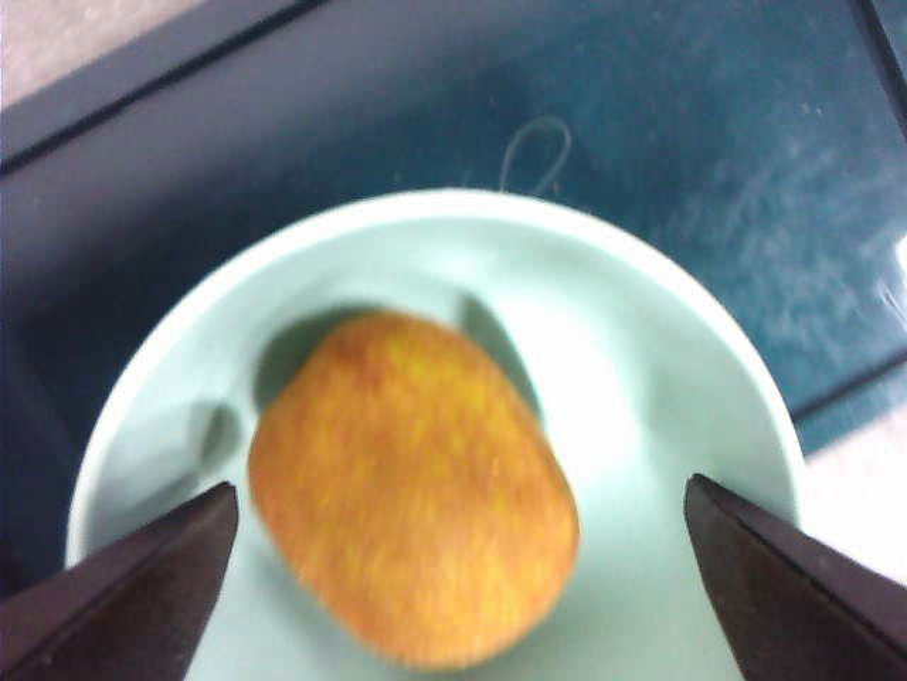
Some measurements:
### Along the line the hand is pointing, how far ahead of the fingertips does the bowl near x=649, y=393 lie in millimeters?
approx. 24 mm

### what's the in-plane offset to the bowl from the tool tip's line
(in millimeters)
40 mm to the right, 10 mm up

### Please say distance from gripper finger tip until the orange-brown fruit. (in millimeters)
approx. 12 mm

